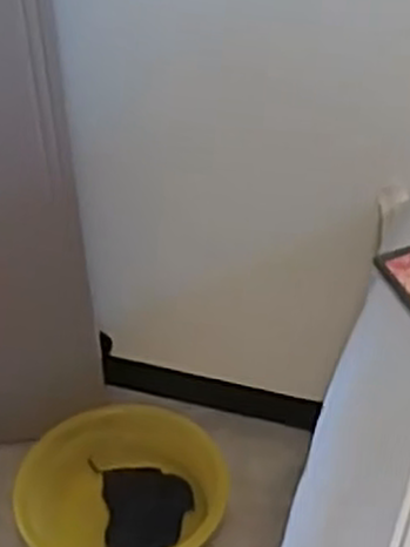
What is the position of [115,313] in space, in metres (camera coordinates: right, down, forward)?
(-0.143, 0.066, 1.484)

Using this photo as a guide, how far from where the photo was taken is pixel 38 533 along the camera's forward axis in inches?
50.59

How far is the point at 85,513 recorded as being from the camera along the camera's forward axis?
131.1 cm

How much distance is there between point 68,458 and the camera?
1.341m

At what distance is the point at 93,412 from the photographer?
4.497 ft

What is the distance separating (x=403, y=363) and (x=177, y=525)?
51.4 cm

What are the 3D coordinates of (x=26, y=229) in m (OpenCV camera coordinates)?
(-0.241, -0.058, 1.266)

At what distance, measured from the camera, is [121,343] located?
1.493 m

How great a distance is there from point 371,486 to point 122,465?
0.625 m

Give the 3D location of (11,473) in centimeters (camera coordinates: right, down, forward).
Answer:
(-28.2, 29.1, 133.2)

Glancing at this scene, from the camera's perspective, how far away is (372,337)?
0.945m

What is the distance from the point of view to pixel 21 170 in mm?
1246

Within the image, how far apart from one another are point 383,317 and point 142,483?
535 mm

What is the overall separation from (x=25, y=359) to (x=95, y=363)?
0.108 metres

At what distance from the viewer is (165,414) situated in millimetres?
1337

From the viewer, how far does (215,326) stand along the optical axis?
60.17 inches

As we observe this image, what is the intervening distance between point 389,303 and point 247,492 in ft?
1.681
